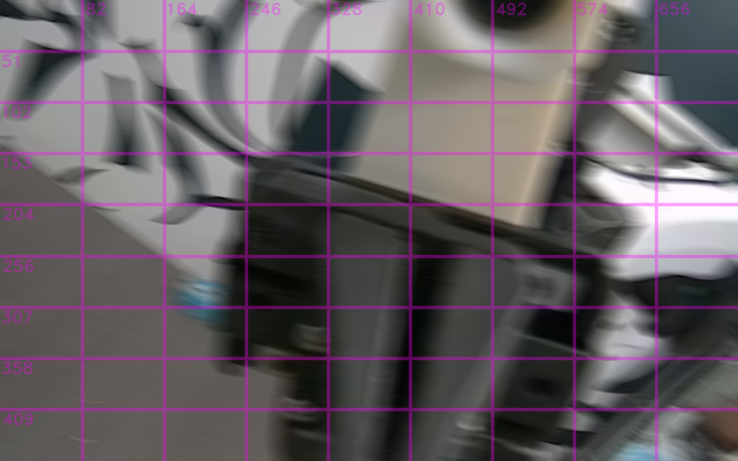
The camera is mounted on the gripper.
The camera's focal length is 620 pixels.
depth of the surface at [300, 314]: 16.2 centimetres
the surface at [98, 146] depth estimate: 82.1 centimetres
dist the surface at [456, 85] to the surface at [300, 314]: 6.6 centimetres
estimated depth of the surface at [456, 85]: 14.5 centimetres
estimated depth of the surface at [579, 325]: 16.2 centimetres
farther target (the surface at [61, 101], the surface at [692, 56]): the surface at [61, 101]
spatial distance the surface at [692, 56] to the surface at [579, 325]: 61.0 centimetres
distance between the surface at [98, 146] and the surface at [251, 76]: 23.5 centimetres
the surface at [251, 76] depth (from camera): 76.1 centimetres
